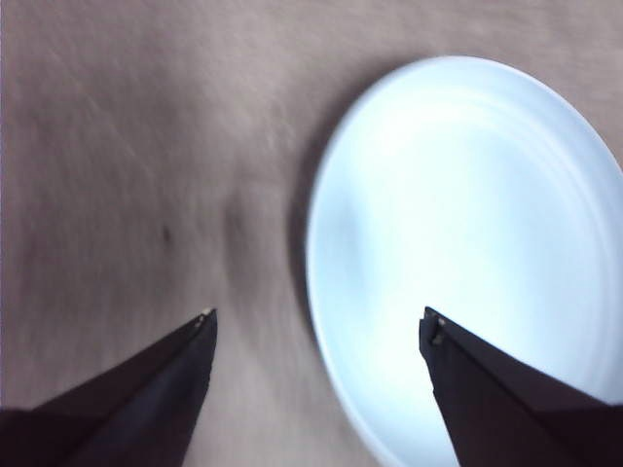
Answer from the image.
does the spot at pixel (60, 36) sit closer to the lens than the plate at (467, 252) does yes
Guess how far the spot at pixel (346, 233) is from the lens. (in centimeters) 19.6 cm or so.
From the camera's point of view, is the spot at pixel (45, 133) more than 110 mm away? yes
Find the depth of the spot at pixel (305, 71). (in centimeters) The depth is 21.2 cm.
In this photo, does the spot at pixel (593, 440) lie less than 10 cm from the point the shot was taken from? yes
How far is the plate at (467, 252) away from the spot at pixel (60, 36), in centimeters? roughly 20.3 cm
